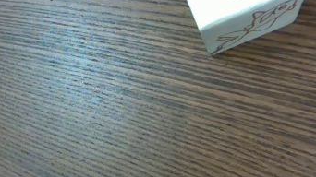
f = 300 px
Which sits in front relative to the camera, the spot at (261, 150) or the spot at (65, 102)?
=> The spot at (261, 150).
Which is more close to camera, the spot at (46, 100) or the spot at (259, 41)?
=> The spot at (259, 41).
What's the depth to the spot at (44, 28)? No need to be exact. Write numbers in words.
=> Fifteen centimetres.
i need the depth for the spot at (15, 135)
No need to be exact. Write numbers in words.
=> Fourteen centimetres.
